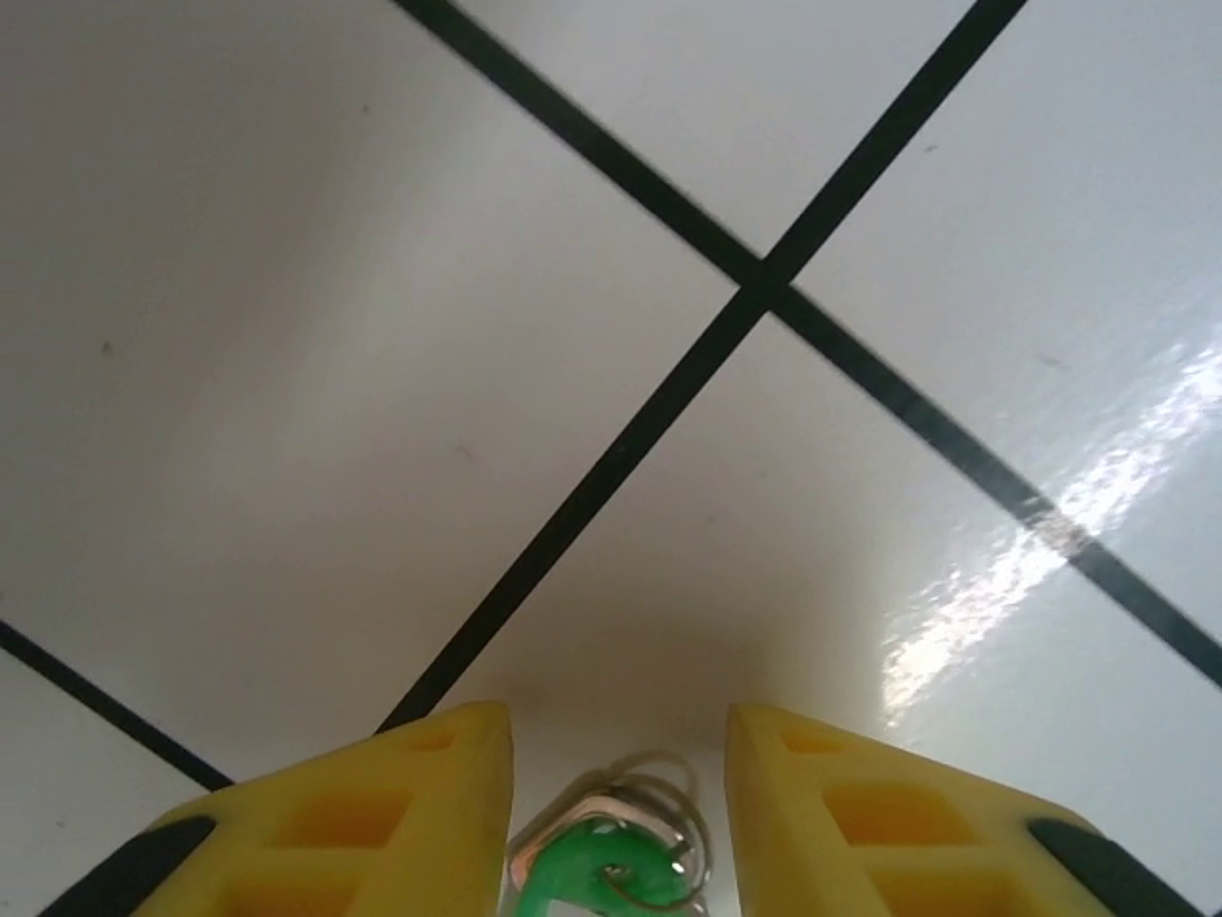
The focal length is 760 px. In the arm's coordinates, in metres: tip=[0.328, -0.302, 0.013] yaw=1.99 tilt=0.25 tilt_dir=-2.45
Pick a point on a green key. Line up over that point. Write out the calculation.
Green key: at (608, 870)
Going straight down, the gripper lands at: (621, 715)
Gap right in the image ≈ -0.002 m
Gap up in the image ≈ -0.021 m
Image right, in the arm's axes = (cos(yaw), sin(yaw)) = (cos(1.99), sin(1.99)) = (-0.407, 0.913)
Image up, in the arm's axes = (-sin(yaw), cos(yaw)) = (-0.913, -0.407)
Move = gap right × image right + gap up × image up = -0.002 × (-0.407, 0.913) + (-0.021) × (-0.913, -0.407) = (0.020, 0.007) m
Target = tip + move = (0.328, -0.302) + (0.020, 0.007) = (0.348, -0.295) m
Distance to move = √(0.020² + 0.007²) = 0.021 m
Lined up before the move (within 0.02 m)? 0.021 ≥ 0.02, so no
